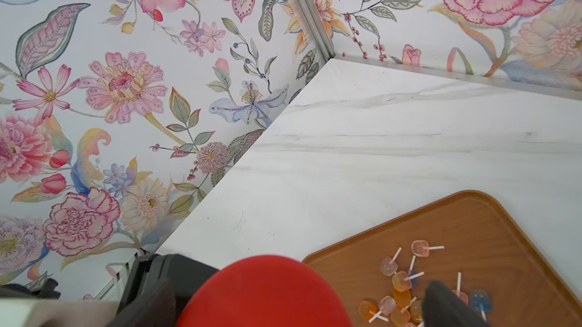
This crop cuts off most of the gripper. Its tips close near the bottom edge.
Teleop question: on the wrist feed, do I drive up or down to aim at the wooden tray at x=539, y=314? down
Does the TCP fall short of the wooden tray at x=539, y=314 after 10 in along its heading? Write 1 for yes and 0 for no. 0
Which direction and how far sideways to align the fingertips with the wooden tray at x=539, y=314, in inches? 9.9 to the right
